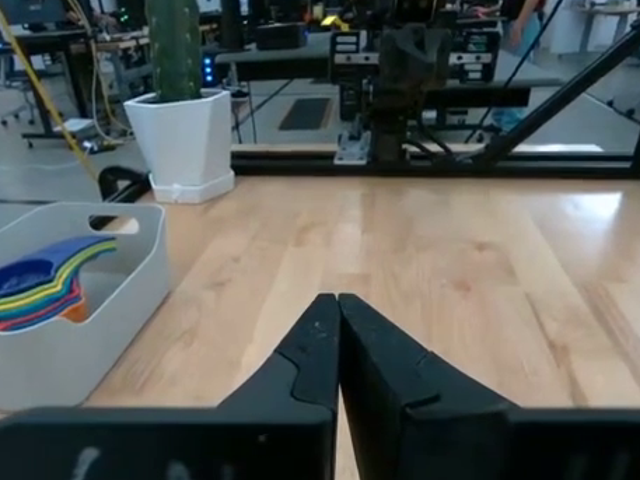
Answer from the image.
Weighing the measuring cups at (32, 284) against pixel (263, 65) for camera distance, the nearer is the measuring cups at (32, 284).
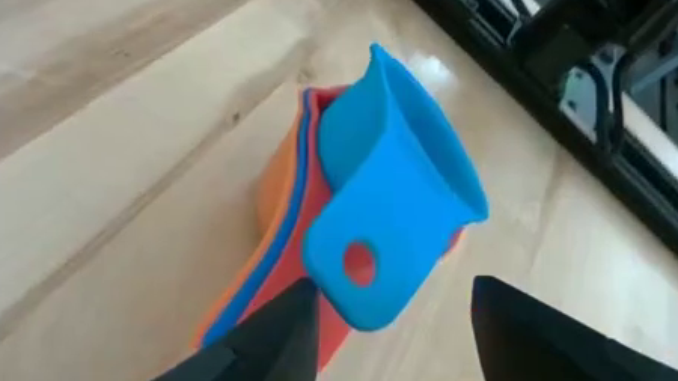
Weighing pixel (193, 258) against the light blue cup at (398, 164) for camera distance, the nearer is the light blue cup at (398, 164).
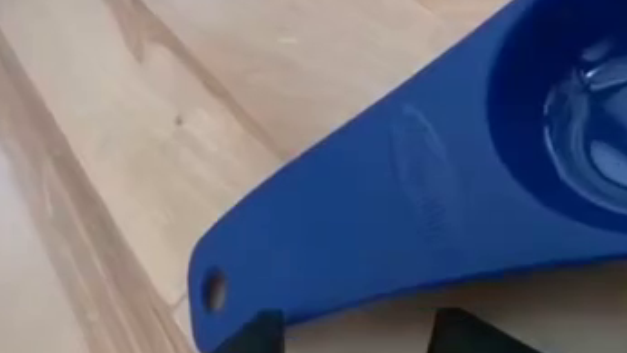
Weighing pixel (171, 113) against pixel (296, 292) for camera distance, the nearer is pixel (296, 292).
